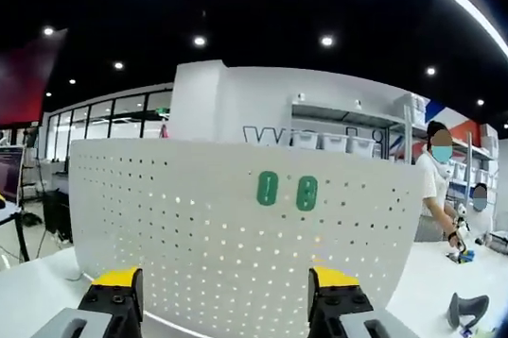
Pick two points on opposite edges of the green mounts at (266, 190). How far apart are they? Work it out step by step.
Real size ≈ 4.3 cm
Endpoints: (265, 204), (269, 171)
Size in the image = √((269 − 265)² + (204 − 171)²) = 33 px
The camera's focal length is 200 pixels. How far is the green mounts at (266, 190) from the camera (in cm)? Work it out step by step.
Distance from the camera = focal length × real size ÷ size in the image = 200 × 4.3 ÷ 33 = 26.1 cm
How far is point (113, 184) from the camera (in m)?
0.337
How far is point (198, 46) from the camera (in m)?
2.705
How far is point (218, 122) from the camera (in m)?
2.678
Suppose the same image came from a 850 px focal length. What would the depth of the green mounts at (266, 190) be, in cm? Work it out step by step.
Distance from the camera = focal length × real size ÷ size in the image = 850 × 4.3 ÷ 33 = 110.8 cm
